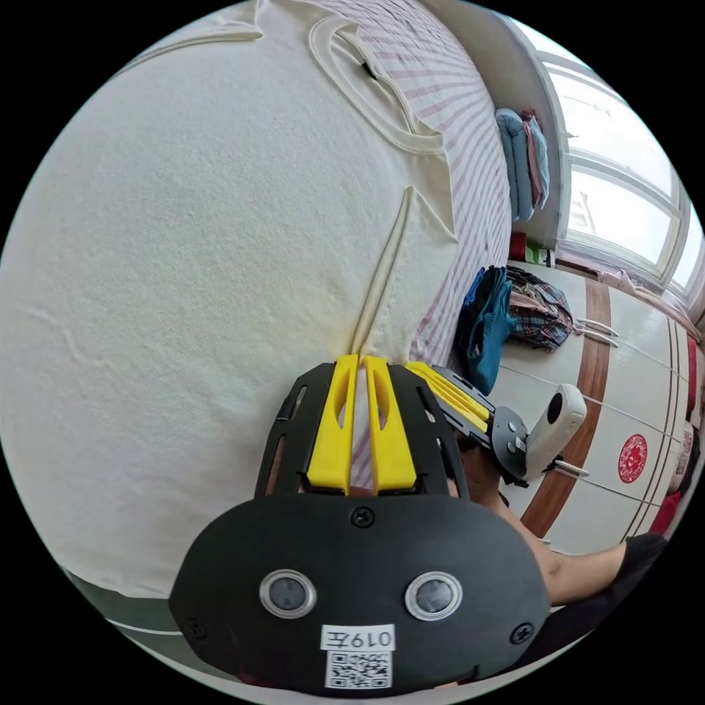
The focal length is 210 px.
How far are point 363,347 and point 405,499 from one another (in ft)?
0.507

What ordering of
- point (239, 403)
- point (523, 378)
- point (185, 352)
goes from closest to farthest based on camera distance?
point (185, 352), point (239, 403), point (523, 378)

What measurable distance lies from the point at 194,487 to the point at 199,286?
0.472ft

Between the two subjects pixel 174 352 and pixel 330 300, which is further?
pixel 330 300

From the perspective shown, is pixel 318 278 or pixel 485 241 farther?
pixel 485 241

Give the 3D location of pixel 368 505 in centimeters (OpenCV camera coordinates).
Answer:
(0.4, 4.1, 4.9)

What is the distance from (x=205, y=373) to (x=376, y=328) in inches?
5.98

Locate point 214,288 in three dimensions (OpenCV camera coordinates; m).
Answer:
(-0.078, -0.038, 0.096)

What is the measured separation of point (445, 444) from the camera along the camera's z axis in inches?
2.81

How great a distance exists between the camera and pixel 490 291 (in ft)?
1.409

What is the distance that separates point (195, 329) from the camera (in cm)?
9.4

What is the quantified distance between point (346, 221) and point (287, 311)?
0.086m

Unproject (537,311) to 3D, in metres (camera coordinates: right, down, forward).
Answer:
(1.123, -0.284, 0.957)

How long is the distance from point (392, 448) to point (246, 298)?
11.2 centimetres

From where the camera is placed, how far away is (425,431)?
0.076m

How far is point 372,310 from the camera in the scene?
194mm

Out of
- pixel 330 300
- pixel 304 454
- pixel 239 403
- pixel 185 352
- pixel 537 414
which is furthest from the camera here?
pixel 537 414

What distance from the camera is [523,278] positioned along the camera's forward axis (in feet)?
3.538

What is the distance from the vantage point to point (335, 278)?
0.510 ft

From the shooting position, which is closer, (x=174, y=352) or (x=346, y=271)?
(x=174, y=352)

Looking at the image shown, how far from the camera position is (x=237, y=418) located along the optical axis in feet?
0.424

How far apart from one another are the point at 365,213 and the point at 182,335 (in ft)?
0.541

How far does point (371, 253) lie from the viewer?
173 mm
